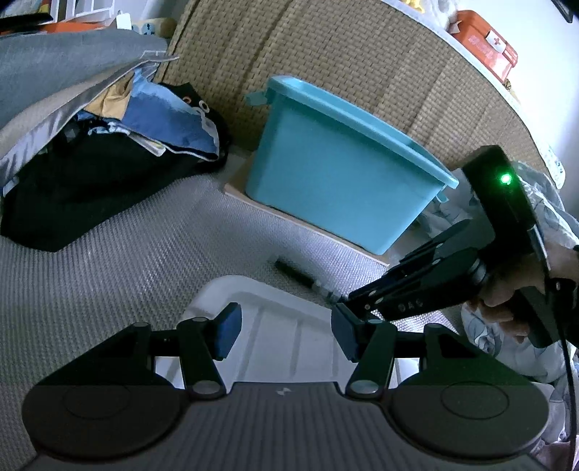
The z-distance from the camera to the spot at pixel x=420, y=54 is 40.2 centimetres.
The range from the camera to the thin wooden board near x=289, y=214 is 35.3 centimetres.
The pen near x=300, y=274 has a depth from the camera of 26.7 centimetres.
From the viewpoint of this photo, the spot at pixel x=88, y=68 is 21.3 centimetres away.
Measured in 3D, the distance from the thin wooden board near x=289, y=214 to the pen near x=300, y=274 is 11.0 centimetres.
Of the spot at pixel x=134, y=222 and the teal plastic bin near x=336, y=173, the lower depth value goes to the spot at pixel x=134, y=222.
